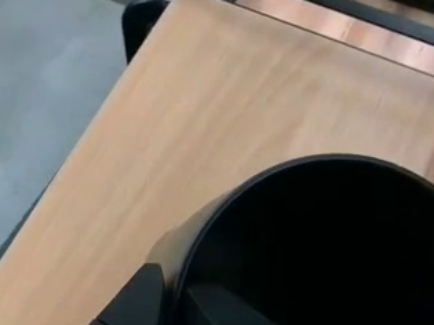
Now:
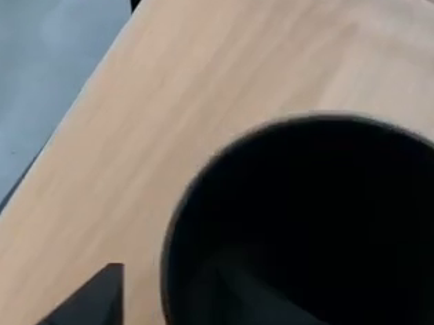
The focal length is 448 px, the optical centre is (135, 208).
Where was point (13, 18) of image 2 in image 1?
[18, 65]
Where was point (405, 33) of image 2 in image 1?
[363, 87]
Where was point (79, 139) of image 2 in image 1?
[79, 181]
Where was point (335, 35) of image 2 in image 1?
[302, 89]
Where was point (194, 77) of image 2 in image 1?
[180, 127]
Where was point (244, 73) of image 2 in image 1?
[223, 123]
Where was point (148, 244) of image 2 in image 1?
hidden
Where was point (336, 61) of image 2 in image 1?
[304, 111]
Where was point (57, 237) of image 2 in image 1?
[59, 268]
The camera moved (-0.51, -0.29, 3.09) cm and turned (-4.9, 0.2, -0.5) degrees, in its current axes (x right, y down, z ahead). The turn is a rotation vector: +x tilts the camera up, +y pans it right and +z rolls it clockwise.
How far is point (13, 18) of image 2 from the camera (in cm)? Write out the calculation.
In image 1: (18, 65)
Lens distortion: small
With the camera's turn undone = (18, 65) rotated by (4.9, -0.2, 0.5) degrees = (14, 20)
Parallax in y = 20 − 18 = 2 px, too small to triangulate
Estimated depth ≈ 141.4 cm
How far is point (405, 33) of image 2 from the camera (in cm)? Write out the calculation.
In image 1: (363, 87)
Lens distortion: too large to triangulate
Estimated depth ≈ 24.5 cm
